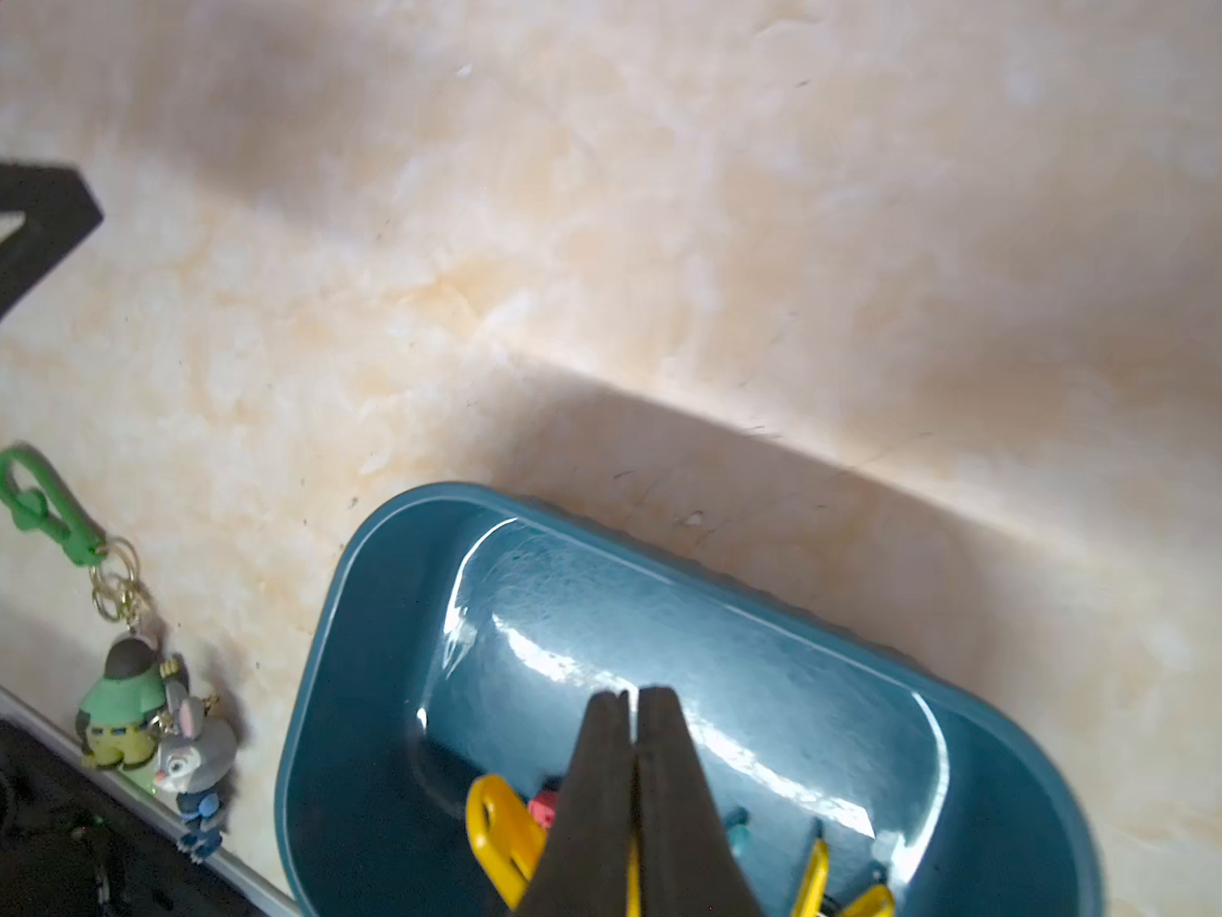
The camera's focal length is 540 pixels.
Would the green clip at x=71, y=528 go between two walls 2.1 in apart?
yes
